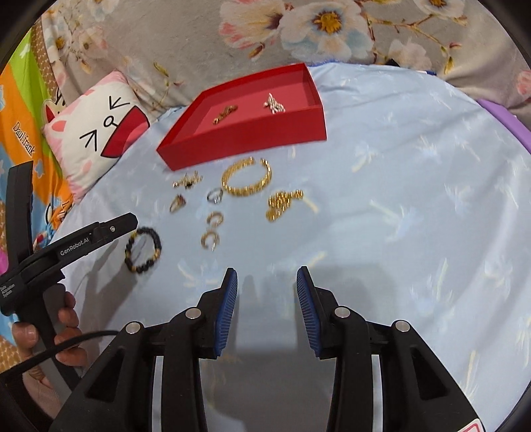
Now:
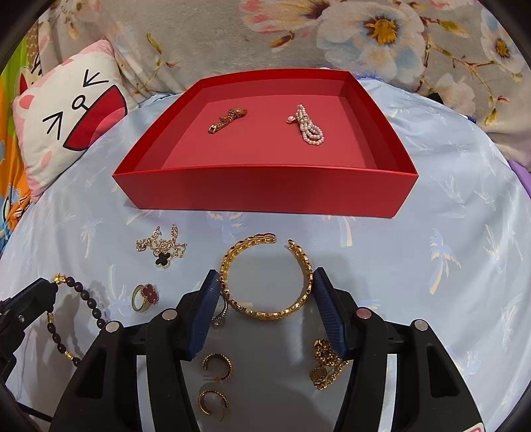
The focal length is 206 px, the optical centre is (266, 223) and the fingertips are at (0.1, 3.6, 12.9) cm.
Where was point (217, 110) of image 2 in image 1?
[217, 110]
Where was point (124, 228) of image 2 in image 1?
[164, 182]
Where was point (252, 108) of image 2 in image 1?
[241, 104]
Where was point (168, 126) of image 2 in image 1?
[186, 123]
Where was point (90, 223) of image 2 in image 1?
[136, 190]
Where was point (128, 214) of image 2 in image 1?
[166, 175]
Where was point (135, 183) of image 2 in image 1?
[171, 151]
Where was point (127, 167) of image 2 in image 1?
[166, 143]
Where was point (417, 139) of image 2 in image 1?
[363, 96]
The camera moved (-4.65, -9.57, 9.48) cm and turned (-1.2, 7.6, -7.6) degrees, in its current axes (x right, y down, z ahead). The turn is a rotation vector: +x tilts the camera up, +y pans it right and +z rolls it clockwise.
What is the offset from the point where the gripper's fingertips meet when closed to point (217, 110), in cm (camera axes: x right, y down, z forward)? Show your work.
Match in image 1: (217, 110)
Lens distortion: too large to triangulate
Estimated depth ≈ 27.7 cm
Right of the camera ≈ -7.6 cm
Down from the camera ≈ -17.5 cm
Offset = (right, down, depth) - fingertips = (-7.6, -17.5, 27.7) - (0.1, 3.6, 12.9) = (-7.7, -21.1, 14.8) cm
Between the fingers? no
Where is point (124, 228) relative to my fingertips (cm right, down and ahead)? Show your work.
Match in image 1: (164, 182)
Lens distortion: too large to triangulate
Estimated depth ≈ 16.2 cm
Right of the camera ≈ -13.5 cm
Down from the camera ≈ 0.5 cm
Offset = (right, down, depth) - fingertips = (-13.5, 0.5, 16.2) - (0.1, 3.6, 12.9) = (-13.6, -3.1, 3.3) cm
Between the fingers? no
